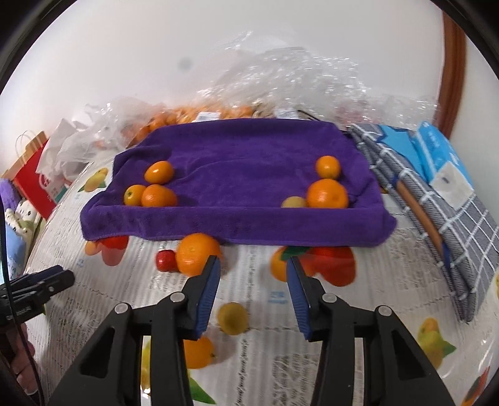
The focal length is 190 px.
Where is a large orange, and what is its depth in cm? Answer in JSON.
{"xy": [155, 195], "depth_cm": 18.2}
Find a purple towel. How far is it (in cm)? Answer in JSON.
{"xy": [236, 169], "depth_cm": 25.2}
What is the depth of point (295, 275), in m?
0.096
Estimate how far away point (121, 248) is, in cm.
18.4
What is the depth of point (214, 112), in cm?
34.3
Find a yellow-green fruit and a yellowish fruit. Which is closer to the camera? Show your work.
Yellow-green fruit: at (233, 316), depth: about 12.4 cm
Yellowish fruit: at (295, 200), depth: about 18.0 cm
Depths: 12.4 < 18.0
Closer to the camera: yellow-green fruit
